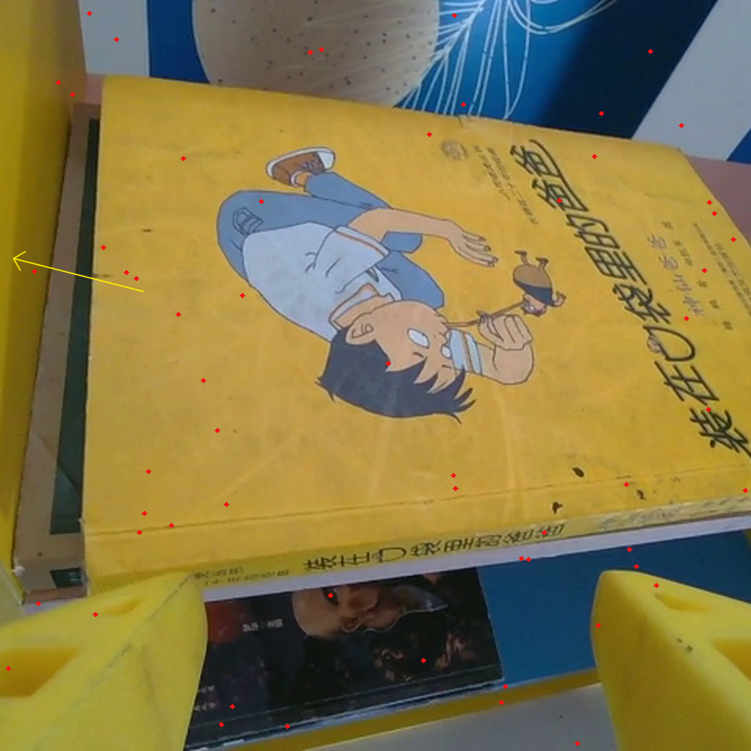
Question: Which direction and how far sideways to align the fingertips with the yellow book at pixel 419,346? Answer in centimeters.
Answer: 0.6 to the right

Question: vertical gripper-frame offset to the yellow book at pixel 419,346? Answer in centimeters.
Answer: 1.3 up

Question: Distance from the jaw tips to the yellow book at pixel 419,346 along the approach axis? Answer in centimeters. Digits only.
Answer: 7.0

